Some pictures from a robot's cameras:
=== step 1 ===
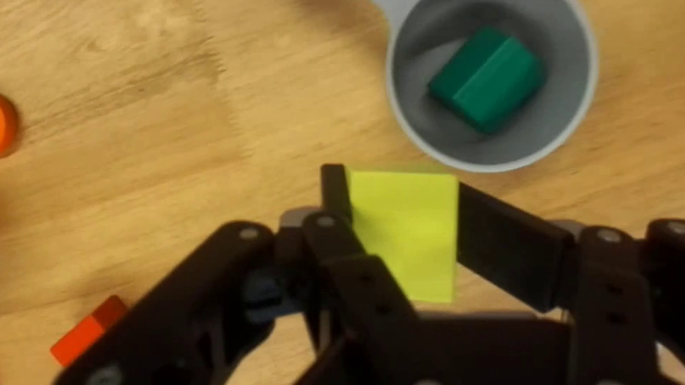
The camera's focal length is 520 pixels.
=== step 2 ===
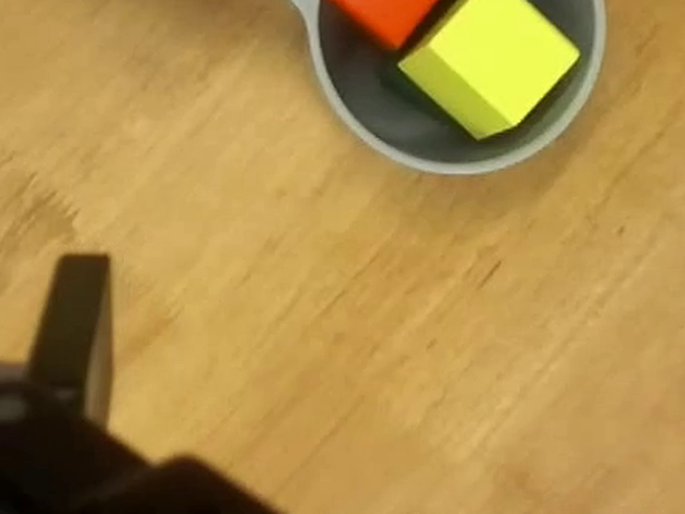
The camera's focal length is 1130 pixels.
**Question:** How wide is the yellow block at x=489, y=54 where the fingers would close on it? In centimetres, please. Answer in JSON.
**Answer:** {"estimate_cm": 3.8}

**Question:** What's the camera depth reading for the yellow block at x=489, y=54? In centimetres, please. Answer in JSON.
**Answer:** {"estimate_cm": 31.9}

